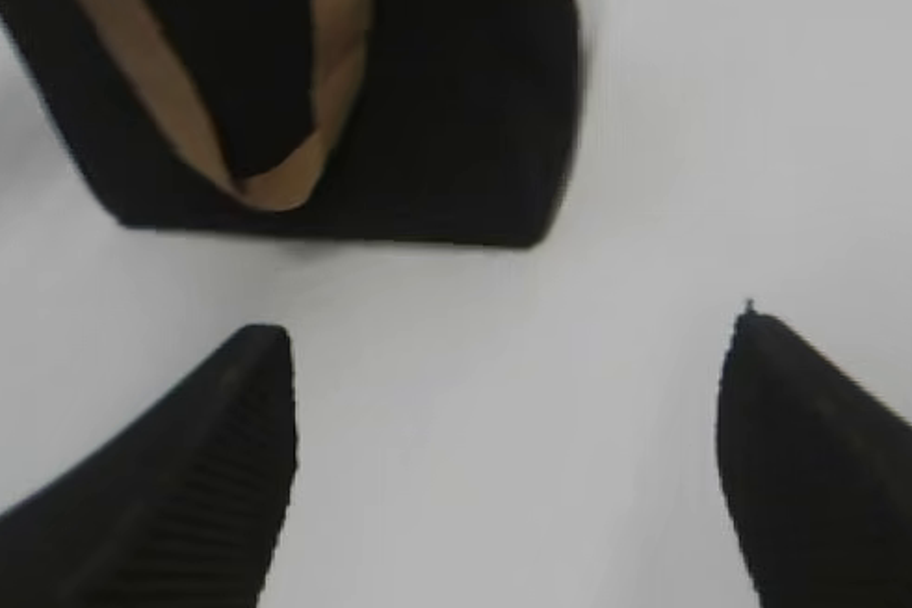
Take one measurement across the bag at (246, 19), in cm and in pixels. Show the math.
Real size ≈ 28.2 cm
Edge pixels: (2, 19), (576, 19)
Apparent size = 576 - 2 = 574 px
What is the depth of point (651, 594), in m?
0.342
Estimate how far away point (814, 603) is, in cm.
9.2
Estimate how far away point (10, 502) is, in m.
0.418
